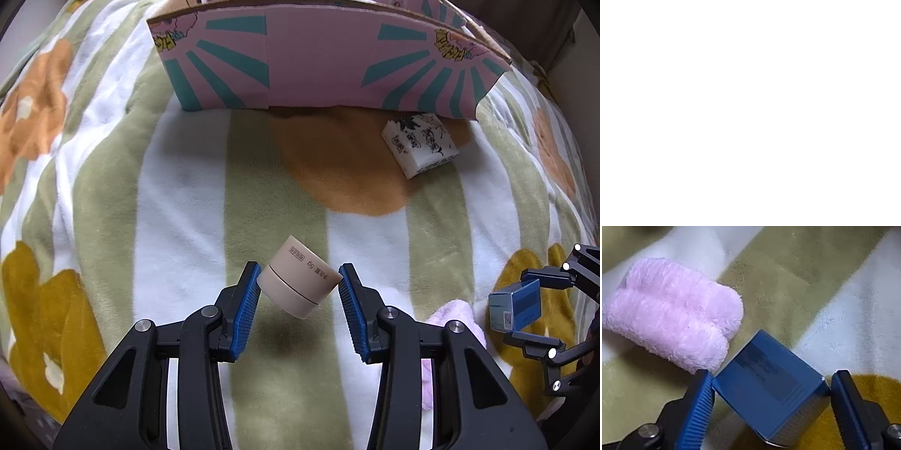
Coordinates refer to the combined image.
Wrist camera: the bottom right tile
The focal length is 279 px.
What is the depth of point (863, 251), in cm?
17.0
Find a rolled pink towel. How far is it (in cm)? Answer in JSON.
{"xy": [671, 315], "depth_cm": 13.8}
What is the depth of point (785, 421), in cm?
9.5
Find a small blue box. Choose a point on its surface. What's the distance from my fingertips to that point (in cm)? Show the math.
Where the fingertips would meet: pixel (772, 384), depth ≈ 12.9 cm
Small blue box: pixel (772, 395), depth ≈ 10.2 cm
Forward = object depth - fingertip depth = 10.2 - 12.9 = -2.7 cm
Right of the fingertips ≈ 0.0 cm
Down from the fingertips ≈ -0.3 cm
Distance = √(forward² + right² + down²) = √((-2.7)² + 0.0² + (-0.3)²) = 2.7 cm
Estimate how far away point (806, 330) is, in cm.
16.1
